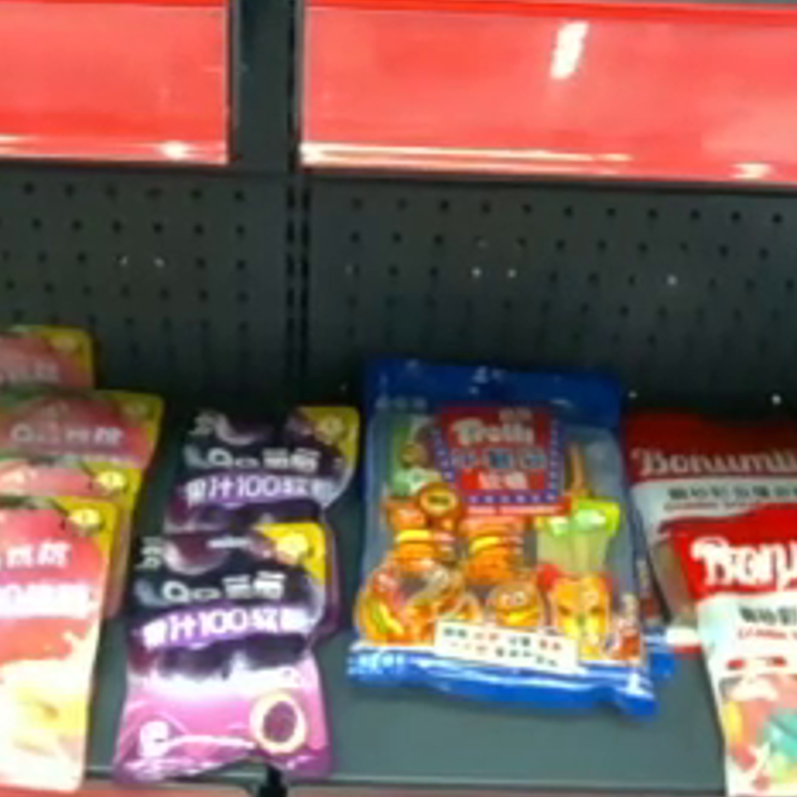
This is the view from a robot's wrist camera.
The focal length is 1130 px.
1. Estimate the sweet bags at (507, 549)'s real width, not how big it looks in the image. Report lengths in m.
0.151 m
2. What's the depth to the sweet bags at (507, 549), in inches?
24.3 in
